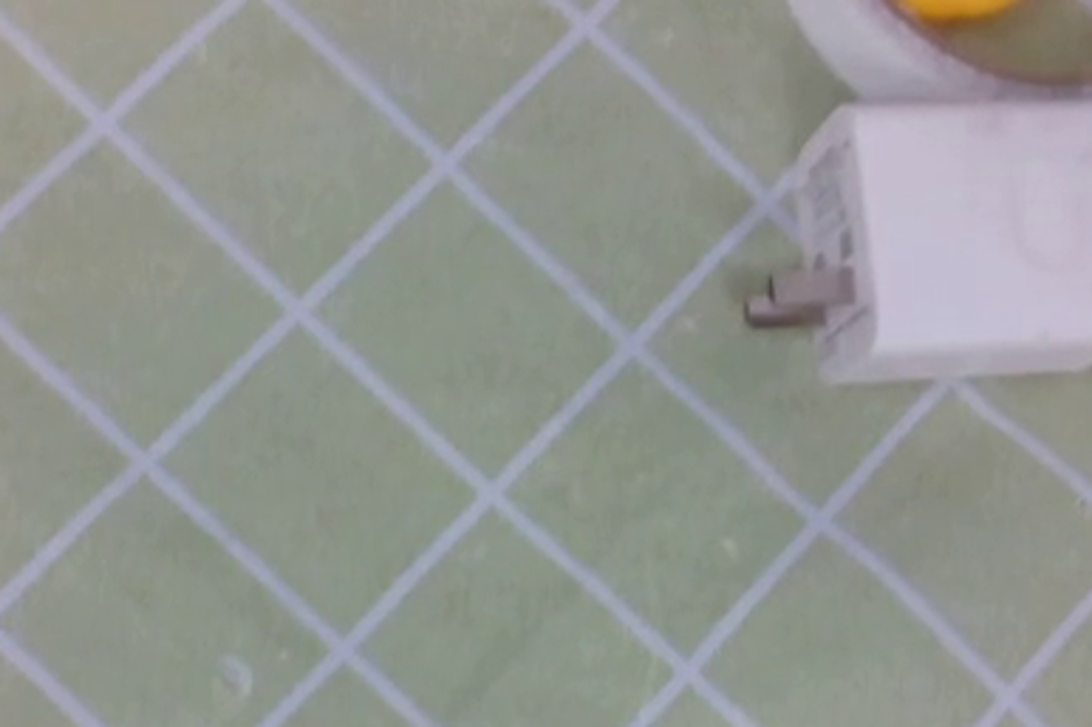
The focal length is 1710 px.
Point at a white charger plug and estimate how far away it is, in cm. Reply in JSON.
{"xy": [963, 230], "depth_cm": 30.4}
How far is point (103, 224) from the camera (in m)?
0.307
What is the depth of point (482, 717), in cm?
30.4
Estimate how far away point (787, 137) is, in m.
0.332
